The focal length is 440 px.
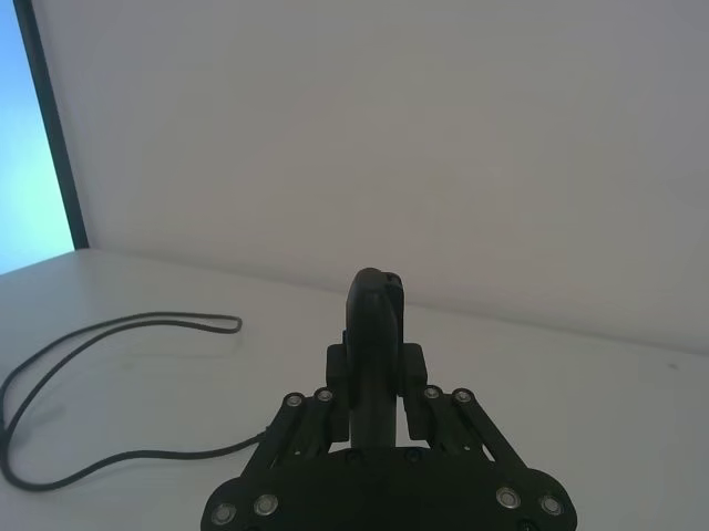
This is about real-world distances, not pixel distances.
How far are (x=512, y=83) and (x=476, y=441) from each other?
1.317 feet

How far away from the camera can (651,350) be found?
418 mm

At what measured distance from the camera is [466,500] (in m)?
0.100

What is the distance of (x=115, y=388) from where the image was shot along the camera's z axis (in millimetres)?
375

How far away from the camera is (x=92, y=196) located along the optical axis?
31.14 inches

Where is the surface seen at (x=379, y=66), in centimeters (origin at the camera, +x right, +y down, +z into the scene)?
(3.0, -22.3, 48.7)

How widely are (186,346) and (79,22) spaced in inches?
22.95

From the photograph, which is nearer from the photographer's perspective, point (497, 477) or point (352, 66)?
point (497, 477)

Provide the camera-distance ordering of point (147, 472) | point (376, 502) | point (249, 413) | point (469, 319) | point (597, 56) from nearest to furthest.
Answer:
point (376, 502) < point (147, 472) < point (249, 413) < point (597, 56) < point (469, 319)

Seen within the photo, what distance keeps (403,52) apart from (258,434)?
406 millimetres

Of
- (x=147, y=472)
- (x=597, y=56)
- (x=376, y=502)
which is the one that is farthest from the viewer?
(x=597, y=56)

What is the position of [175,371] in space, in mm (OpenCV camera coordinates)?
(-158, 94, 389)

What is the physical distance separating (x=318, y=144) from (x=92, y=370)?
35.3cm

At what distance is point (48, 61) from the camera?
0.728 m

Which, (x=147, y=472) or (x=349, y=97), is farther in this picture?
(x=349, y=97)

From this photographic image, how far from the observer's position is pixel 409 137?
497 millimetres

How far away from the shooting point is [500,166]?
461 mm

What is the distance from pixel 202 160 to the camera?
2.113 feet

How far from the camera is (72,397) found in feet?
1.213

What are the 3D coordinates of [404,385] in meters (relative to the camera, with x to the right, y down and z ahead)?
(0.019, 0.043, 0.156)

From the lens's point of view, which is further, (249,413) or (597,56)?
(597,56)

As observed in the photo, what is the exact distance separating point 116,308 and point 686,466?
22.22 inches

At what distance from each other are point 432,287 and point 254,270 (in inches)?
10.95
